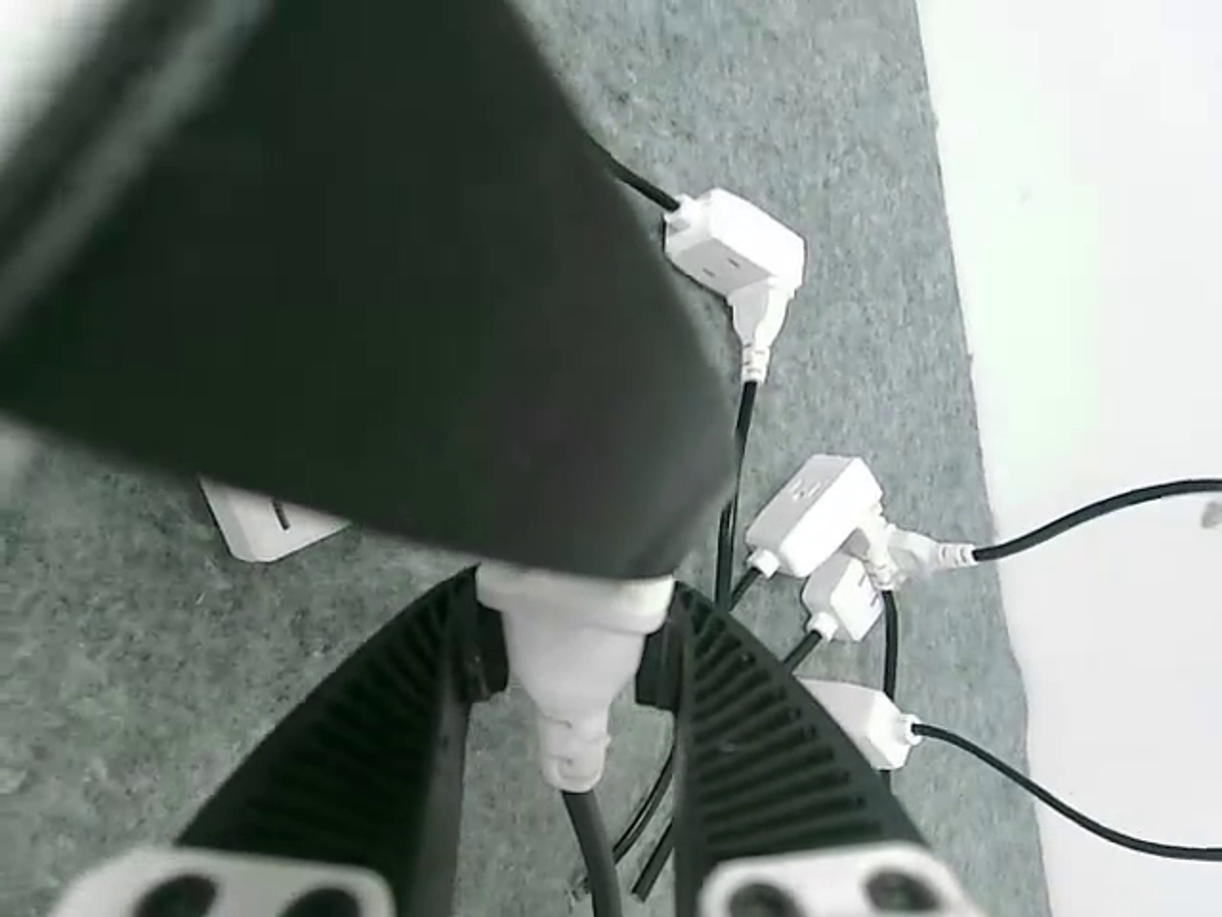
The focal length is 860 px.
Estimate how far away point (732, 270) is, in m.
0.312
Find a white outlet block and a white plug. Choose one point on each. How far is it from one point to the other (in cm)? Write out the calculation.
White outlet block: at (264, 530), depth ~ 20.1 cm
White plug: at (842, 600), depth ~ 34.4 cm
Gap across the image ~ 17.5 cm
Depth gap = 34.4 - 20.1 = 14.3 cm
Distance = sqrt(gap across the image**2 + depth gap**2) = sqrt(17.5**2 + 14.3**2) = 22.6 cm
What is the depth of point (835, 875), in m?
0.076
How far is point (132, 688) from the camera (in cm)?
19.9
